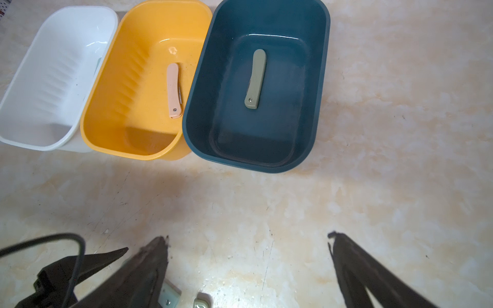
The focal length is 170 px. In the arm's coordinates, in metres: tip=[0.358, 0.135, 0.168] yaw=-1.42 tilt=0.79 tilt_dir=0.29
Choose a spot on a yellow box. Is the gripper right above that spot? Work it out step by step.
Yellow box: at (129, 127)
Going straight down, the gripper lands at: (262, 228)
Error right in the picture ≈ -0.236 m
Error up in the picture ≈ 0.152 m
Picture right, in the arm's axes = (cos(yaw), sin(yaw)) = (cos(-1.42), sin(-1.42)) = (0.150, -0.989)
Picture up, in the arm's axes = (-sin(yaw), cos(yaw)) = (0.989, 0.150)
Move = error right · picture right + error up · picture up = -0.236 · (0.150, -0.989) + 0.152 · (0.989, 0.150) = (0.115, 0.256) m
Goal = tip + move = (0.358, 0.135) + (0.115, 0.256) = (0.473, 0.391) m
Distance to move = √(0.115² + 0.256²) = 0.281 m
Lined up (within 0.02 m)? 0.281 ≥ 0.02, so no
